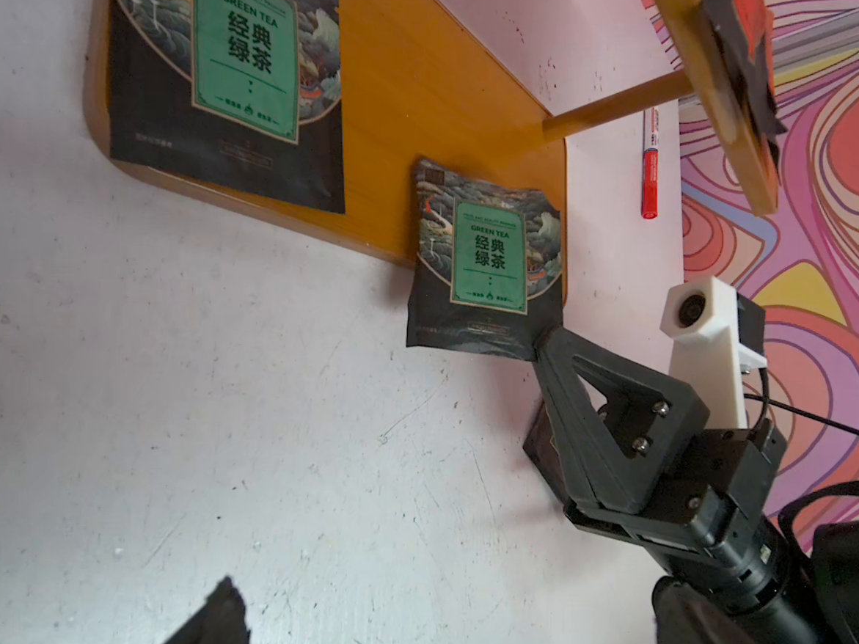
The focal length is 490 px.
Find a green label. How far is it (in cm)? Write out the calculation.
Position in the image: (246, 21)
Opposite edges: (194, 46), (296, 46)
Size in the image = 296 - 194 = 102 px
True size ≈ 3.6 cm
Depth = focal length · true size / size in the image = 490 · 3.6 / 102 = 17.3 cm
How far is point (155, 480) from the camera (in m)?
0.150
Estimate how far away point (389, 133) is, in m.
0.225
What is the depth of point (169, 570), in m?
0.151
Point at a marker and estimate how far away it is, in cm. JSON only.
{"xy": [648, 165], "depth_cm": 56.1}
